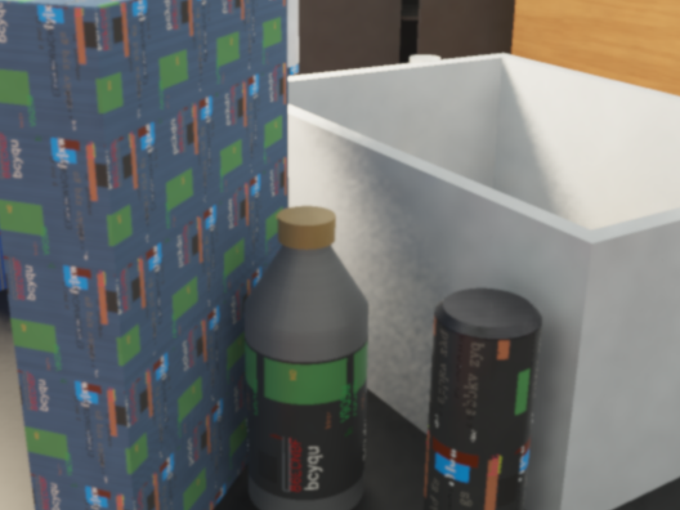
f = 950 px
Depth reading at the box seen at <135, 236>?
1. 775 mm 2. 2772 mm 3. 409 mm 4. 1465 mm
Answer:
3.
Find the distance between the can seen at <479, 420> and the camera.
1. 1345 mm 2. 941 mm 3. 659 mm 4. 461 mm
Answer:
4.
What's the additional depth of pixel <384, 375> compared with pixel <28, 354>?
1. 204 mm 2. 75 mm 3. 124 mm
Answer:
1.
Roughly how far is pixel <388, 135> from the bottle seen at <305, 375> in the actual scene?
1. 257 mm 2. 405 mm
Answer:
2.
